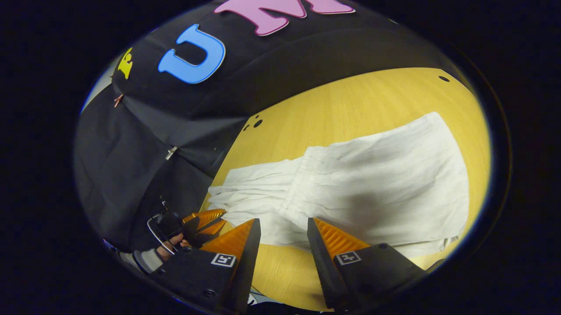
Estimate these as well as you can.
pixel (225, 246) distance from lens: 9 centimetres
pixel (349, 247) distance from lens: 8 centimetres
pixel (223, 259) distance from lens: 6 centimetres
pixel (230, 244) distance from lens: 9 centimetres
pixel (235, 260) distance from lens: 6 centimetres
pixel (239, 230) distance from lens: 11 centimetres
